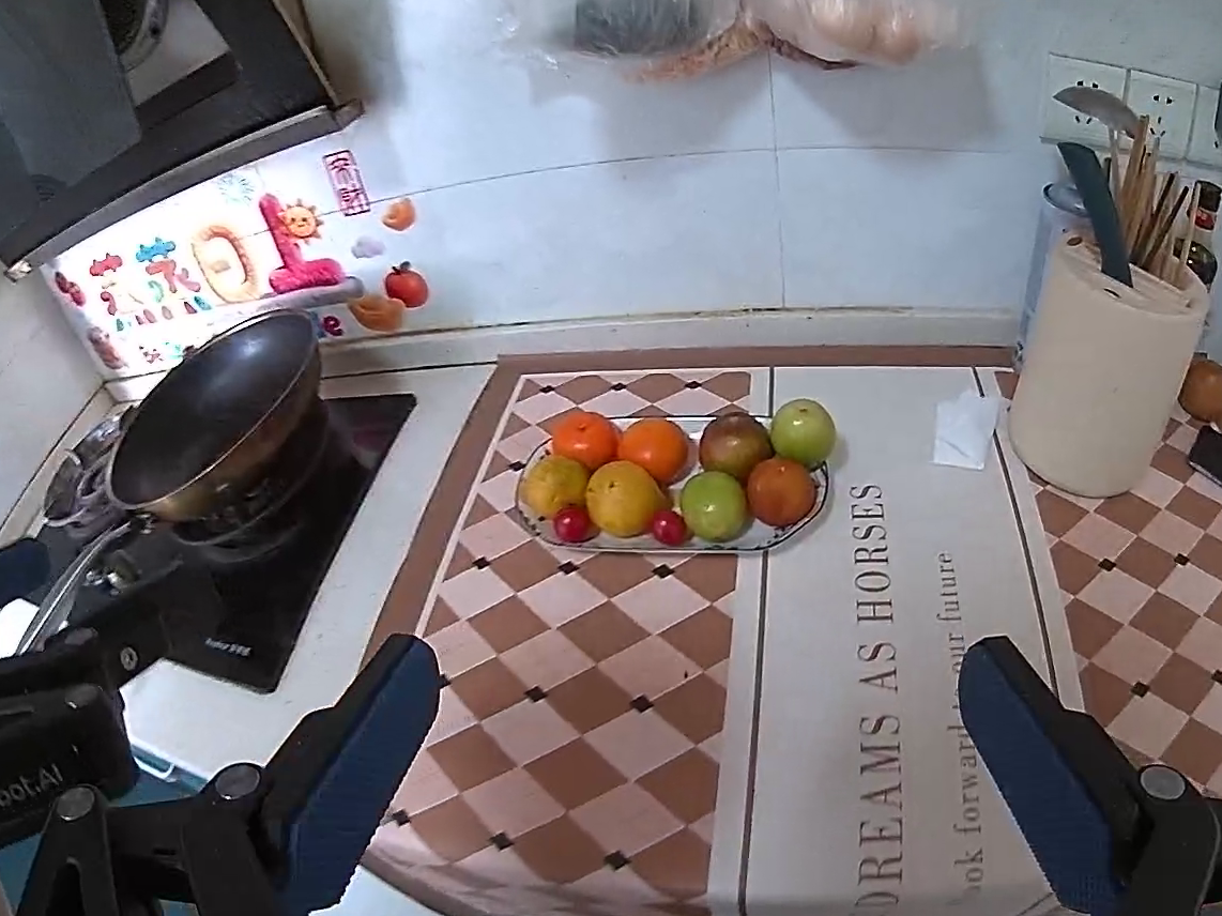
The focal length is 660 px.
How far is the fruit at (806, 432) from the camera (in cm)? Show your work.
Real size ≈ 5.5 cm
Edge pixels: (774, 418), (835, 445)
Size in pixels = √((835 - 774)² + (445 - 418)²) = 67 px
Depth = focal length × real size / size in pixels = 660 × 5.5 / 67 = 54.2 cm
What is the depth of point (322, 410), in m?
0.666
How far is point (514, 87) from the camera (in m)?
0.550
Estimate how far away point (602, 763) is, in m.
0.427
